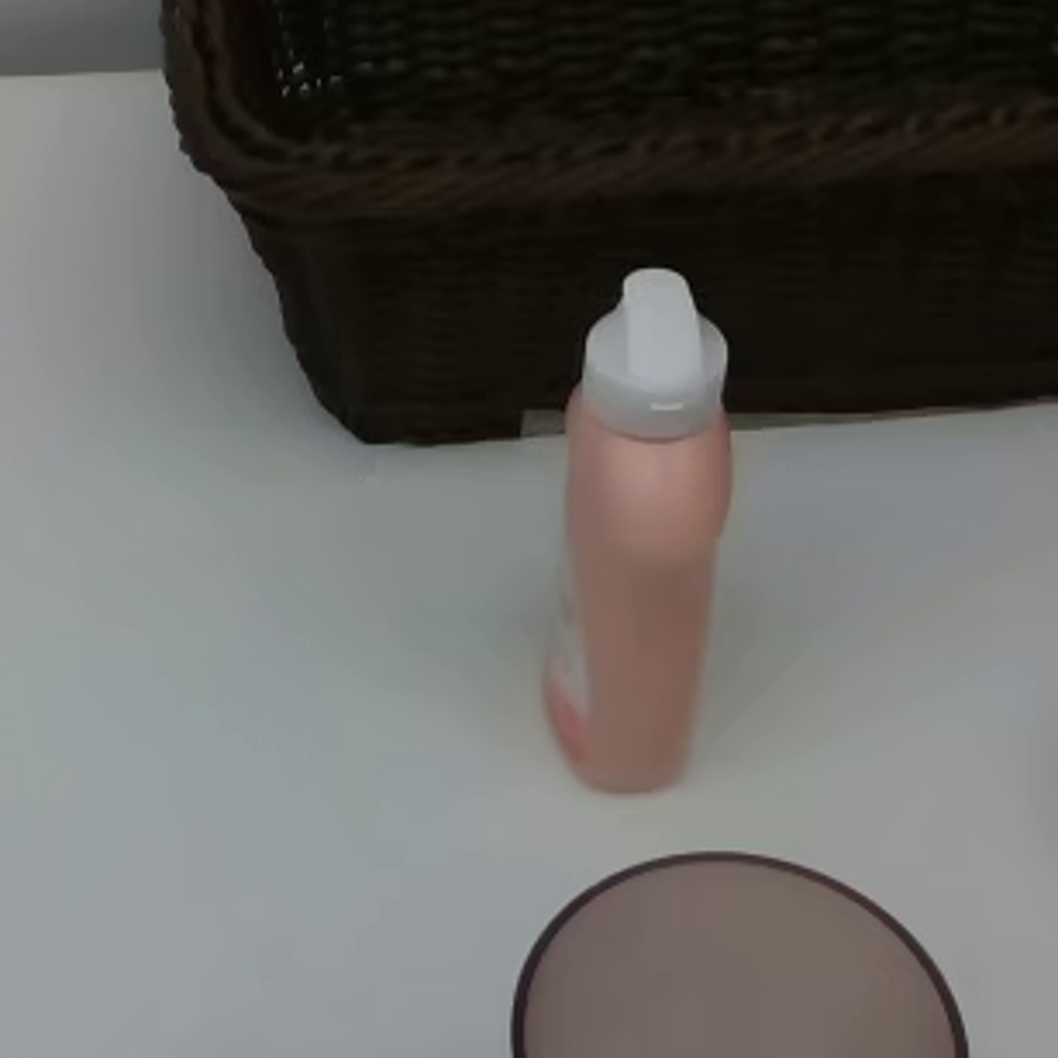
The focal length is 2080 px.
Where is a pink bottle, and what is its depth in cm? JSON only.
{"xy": [646, 425], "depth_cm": 40.6}
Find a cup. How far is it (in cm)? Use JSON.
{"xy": [739, 1045], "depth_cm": 36.9}
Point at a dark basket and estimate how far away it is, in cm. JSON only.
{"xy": [963, 136], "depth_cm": 46.5}
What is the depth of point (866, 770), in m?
0.48
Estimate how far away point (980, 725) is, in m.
0.48
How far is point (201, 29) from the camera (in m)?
0.50
